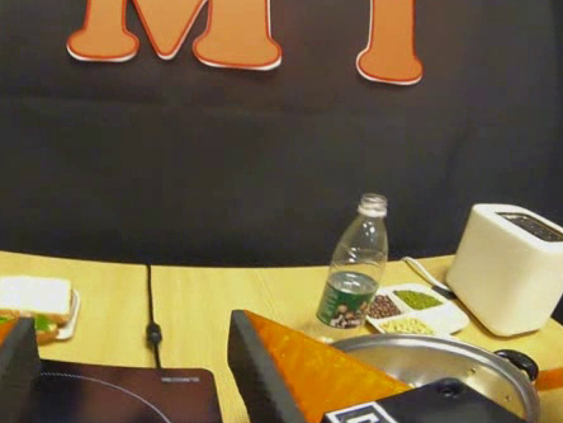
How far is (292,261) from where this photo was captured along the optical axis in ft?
2.50

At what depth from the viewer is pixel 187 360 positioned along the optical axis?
43.2 cm

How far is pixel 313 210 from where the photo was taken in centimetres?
73.0

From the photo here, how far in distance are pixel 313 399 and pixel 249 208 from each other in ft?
1.98

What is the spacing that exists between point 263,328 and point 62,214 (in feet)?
1.93

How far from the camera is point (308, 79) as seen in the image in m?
0.64

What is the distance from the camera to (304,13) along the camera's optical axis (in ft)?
1.95

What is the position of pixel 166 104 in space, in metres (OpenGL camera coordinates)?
(-0.173, 0.186, -0.585)

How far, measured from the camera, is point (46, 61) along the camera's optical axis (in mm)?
502

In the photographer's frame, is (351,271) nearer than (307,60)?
Yes

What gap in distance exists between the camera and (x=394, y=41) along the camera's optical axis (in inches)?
25.58

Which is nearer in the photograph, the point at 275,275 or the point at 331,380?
the point at 331,380

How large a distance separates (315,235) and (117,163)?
38.2 centimetres

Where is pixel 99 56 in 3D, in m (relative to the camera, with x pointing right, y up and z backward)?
(-0.264, 0.265, -0.521)

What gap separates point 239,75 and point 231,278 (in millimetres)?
363

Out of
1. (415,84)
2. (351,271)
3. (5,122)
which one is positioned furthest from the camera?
(415,84)

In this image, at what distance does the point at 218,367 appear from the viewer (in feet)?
1.41

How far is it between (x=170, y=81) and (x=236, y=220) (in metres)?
0.29

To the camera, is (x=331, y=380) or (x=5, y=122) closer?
(x=331, y=380)

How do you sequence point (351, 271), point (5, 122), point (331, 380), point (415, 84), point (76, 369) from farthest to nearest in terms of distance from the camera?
point (415, 84) > point (5, 122) > point (351, 271) > point (76, 369) > point (331, 380)

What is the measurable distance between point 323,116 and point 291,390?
0.61 meters

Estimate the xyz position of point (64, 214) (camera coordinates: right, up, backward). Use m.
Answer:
(-0.361, -0.014, -0.612)

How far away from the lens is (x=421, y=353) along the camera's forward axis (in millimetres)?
413
